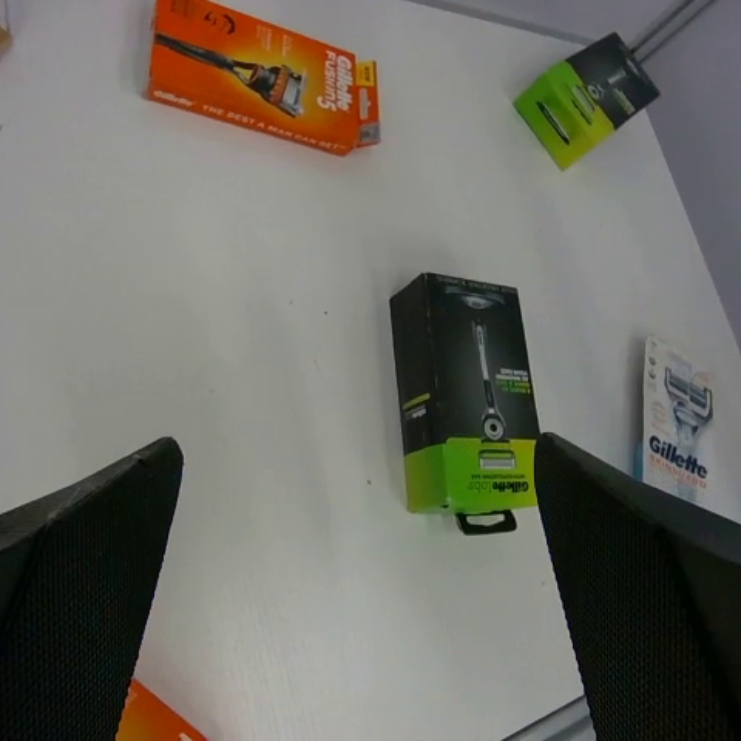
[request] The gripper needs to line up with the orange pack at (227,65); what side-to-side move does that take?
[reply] left by 10.3 cm
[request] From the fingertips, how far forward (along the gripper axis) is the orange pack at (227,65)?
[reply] approximately 42.1 cm
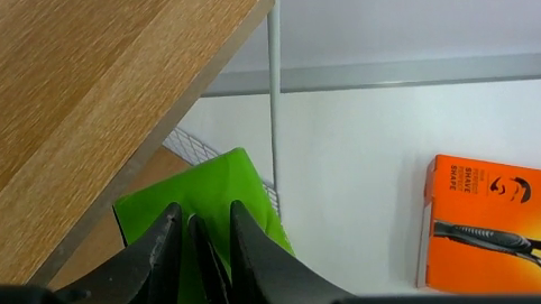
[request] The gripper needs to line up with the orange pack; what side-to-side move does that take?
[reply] right by 19.6 cm
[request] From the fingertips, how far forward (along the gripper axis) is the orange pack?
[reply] approximately 6.9 cm
